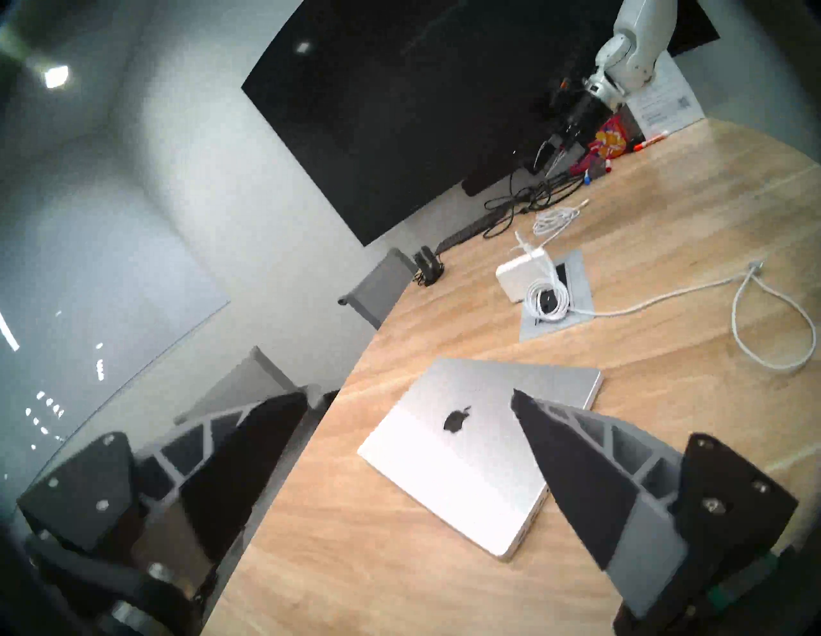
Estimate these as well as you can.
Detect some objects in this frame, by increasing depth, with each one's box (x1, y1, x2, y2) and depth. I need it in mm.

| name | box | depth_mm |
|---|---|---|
| silver laptop | [358, 358, 601, 559] | 380 |
| gray paper sheet | [520, 250, 594, 342] | 501 |
| white power adapter | [496, 247, 550, 303] | 564 |
| white paper sheet | [626, 51, 705, 139] | 760 |
| white coiled cable | [533, 199, 589, 247] | 799 |
| red snack bag | [569, 113, 628, 175] | 916 |
| black cable | [482, 169, 584, 239] | 1064 |
| black television | [243, 0, 621, 244] | 1120 |
| gray chair | [338, 248, 418, 330] | 1192 |
| gray chair | [174, 346, 298, 425] | 1240 |

